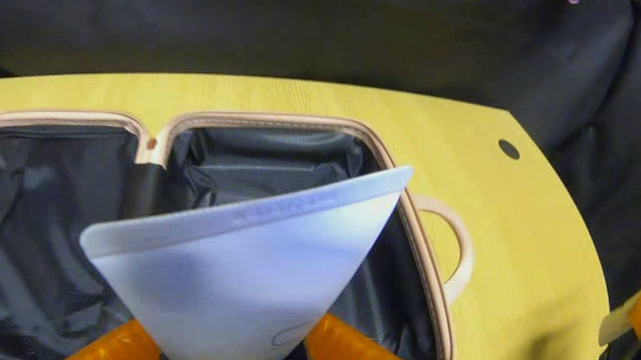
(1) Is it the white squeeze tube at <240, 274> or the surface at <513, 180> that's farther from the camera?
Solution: The surface at <513, 180> is the more distant one.
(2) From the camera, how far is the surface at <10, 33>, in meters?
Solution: Its depth is about 0.236 m.
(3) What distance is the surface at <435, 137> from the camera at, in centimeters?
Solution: About 49.0 cm.
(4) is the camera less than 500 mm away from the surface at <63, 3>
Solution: yes
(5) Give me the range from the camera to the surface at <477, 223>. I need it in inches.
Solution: About 15.8 in.
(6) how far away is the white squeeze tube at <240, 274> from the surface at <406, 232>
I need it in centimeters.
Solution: 22.0 cm or so.
